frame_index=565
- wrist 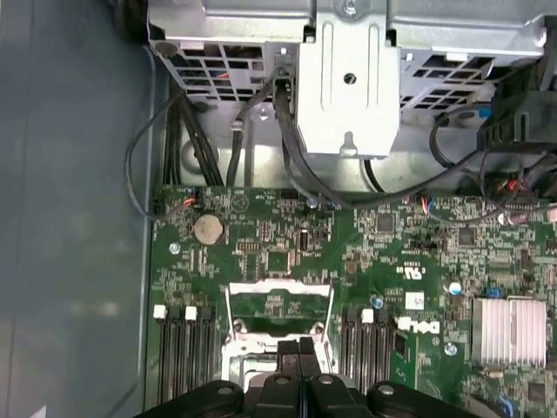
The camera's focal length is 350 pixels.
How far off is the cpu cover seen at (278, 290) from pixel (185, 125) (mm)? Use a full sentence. Measured in 3D, the distance from pixel (185, 125) to the cpu cover seen at (278, 290) is 136 mm.
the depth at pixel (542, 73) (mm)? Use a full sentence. The z-distance from the camera to pixel (542, 73) is 167 mm.
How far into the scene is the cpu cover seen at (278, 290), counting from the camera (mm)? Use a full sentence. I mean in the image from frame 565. Measured from the camera, the cpu cover seen at (278, 290) is 240 mm away.
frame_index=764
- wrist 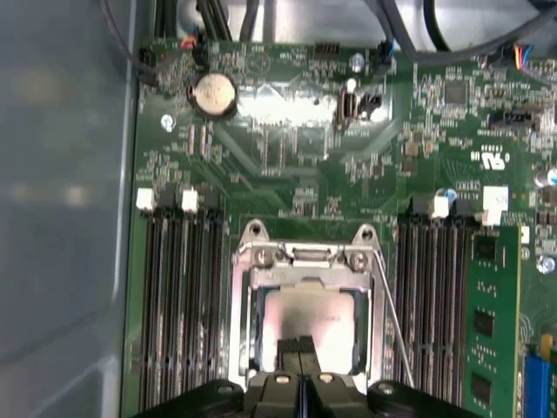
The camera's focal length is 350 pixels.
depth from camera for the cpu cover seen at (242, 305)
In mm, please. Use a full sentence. Seen from the camera, the cpu cover seen at (242, 305) lies at a depth of 168 mm.
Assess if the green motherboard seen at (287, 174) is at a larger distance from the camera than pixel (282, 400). Yes
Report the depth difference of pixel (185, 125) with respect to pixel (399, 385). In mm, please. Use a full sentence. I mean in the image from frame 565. Compared with pixel (399, 385), pixel (185, 125) is farther from the lens by 143 mm.
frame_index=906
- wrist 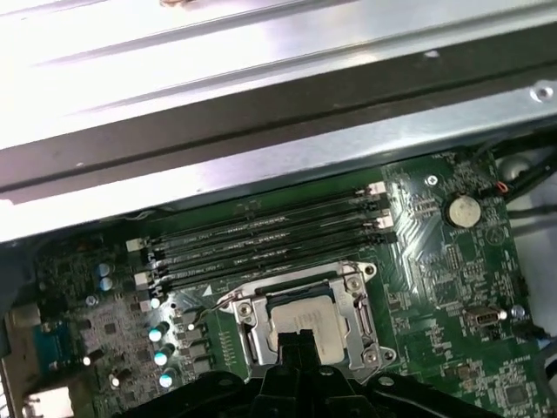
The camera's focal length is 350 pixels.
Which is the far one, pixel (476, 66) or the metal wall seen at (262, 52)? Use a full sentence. Comparing the metal wall seen at (262, 52) and pixel (476, 66), the more distant object is the metal wall seen at (262, 52).
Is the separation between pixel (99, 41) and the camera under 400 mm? Yes
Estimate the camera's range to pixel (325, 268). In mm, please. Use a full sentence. Judging by eye, pixel (325, 268) is 217 mm from the camera.
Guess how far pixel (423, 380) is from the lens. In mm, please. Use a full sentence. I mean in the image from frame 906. The range from the camera to pixel (423, 380) is 219 mm.
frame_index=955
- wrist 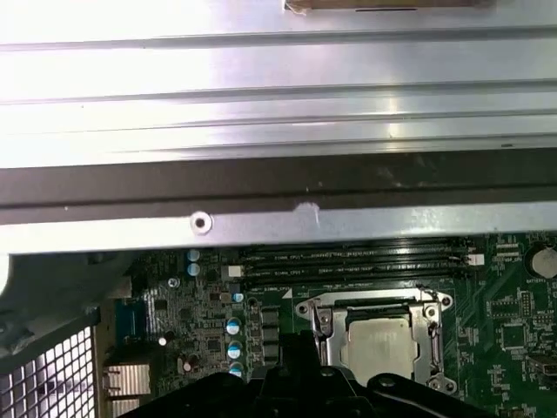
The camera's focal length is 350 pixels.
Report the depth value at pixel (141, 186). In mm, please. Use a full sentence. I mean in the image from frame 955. The distance from the camera to pixel (141, 186) comes out to 73 mm.
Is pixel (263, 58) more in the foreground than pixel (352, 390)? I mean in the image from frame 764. No
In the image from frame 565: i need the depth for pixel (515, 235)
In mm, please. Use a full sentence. Judging by eye, pixel (515, 235) is 242 mm from the camera.
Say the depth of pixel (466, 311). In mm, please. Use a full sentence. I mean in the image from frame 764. Relative to the camera, pixel (466, 311) sits at a depth of 166 mm.
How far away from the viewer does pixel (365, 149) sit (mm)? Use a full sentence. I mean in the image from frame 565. Pixel (365, 149) is at a depth of 161 mm.
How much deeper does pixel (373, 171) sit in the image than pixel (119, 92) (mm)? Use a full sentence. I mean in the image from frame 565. Compared with pixel (119, 92), pixel (373, 171) is farther from the lens by 67 mm.
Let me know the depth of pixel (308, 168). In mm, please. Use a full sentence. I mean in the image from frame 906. From the lens, pixel (308, 168) is about 71 mm away.
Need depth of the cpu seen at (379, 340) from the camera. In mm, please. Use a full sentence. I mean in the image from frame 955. Measured from the camera, the cpu seen at (379, 340) is 215 mm away.
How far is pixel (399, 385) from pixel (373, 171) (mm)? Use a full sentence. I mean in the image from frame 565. Taking depth into account, pixel (399, 385) and pixel (373, 171) are 174 mm apart.
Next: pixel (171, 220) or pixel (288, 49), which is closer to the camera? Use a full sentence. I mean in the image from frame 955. Looking at pixel (171, 220) and pixel (288, 49), the camera sits closer to pixel (171, 220).
